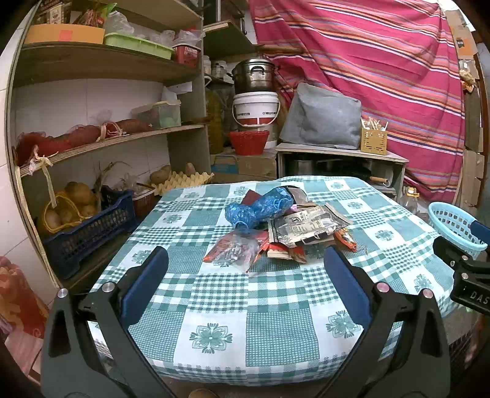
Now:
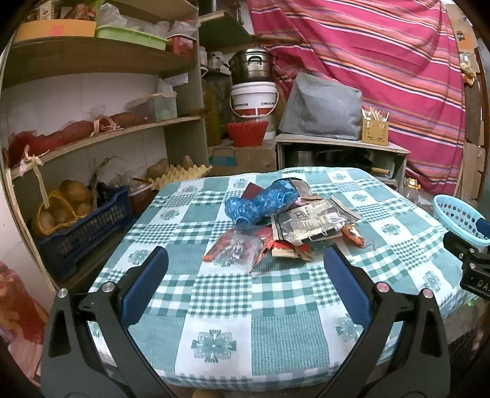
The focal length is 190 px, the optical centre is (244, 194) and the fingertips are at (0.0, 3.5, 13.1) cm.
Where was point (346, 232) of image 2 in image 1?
[339, 237]
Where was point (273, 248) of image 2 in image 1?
[269, 249]
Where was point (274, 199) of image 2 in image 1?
[270, 205]
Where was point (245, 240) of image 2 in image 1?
[243, 243]
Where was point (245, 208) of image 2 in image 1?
[243, 213]
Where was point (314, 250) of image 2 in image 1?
[308, 253]
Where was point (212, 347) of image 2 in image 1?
[209, 339]
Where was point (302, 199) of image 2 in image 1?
[298, 205]
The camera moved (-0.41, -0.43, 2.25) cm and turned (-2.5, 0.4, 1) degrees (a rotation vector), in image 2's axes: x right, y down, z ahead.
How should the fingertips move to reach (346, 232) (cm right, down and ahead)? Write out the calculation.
Same point in image 1: (339, 237)
Lens distortion: too large to triangulate
Depth: about 28.3 cm
Right of the camera: about 17.3 cm
Down from the camera: about 6.4 cm
Offset = (right, down, depth) - fingertips = (17.3, 6.4, 28.3) - (0.0, 3.5, 13.1) = (17.3, 2.9, 15.2) cm
Between the fingers? no
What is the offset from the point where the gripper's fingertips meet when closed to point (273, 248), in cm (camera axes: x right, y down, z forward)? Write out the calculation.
Same point in image 1: (269, 249)
Lens distortion: small
Corrected for the turn = (269, 249) rotated by (2.5, -0.4, -1) degrees = (268, 240)
Disparity in y = 240 - 248 = -8 px, too small to triangulate
Depth: about 24.2 cm
Right of the camera: about 3.8 cm
Down from the camera: about 7.1 cm
Offset = (right, down, depth) - fingertips = (3.8, 7.1, 24.2) - (0.0, 3.5, 13.1) = (3.8, 3.6, 11.1) cm
Between the fingers? no
